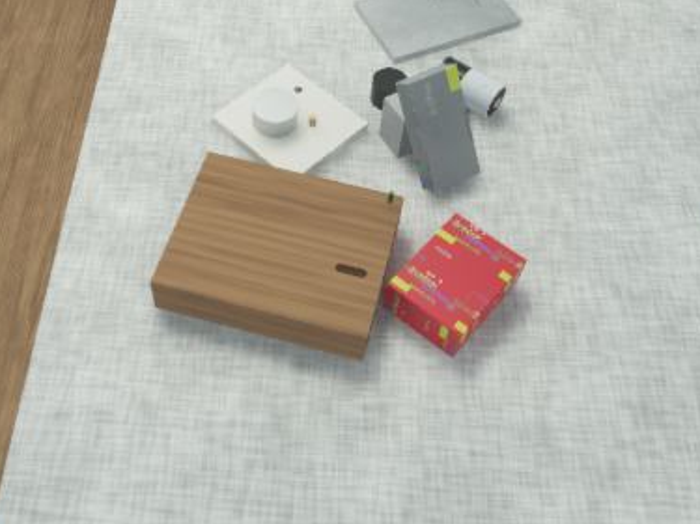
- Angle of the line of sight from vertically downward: 33 degrees
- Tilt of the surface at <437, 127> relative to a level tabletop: 51 degrees
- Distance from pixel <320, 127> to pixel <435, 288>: 203 mm
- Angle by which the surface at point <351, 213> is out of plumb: 90 degrees
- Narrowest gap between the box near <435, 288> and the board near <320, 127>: 128 mm
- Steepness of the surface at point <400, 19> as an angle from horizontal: 0 degrees
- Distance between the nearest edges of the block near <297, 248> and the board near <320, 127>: 9 mm
